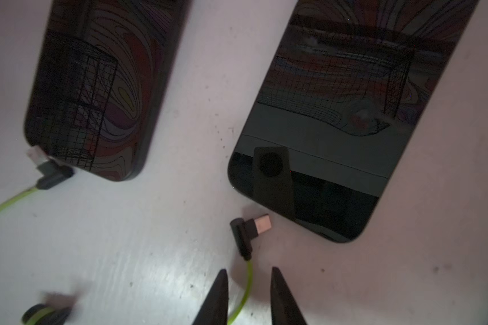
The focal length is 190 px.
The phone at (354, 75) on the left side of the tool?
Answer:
no
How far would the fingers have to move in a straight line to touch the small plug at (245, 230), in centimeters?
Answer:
2.2 cm
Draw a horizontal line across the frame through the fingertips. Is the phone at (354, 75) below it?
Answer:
no
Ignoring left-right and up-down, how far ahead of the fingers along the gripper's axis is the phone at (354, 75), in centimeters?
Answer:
3.9 cm
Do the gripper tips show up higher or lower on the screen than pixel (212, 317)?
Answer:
higher
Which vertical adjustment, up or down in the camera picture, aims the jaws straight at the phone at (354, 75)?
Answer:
up
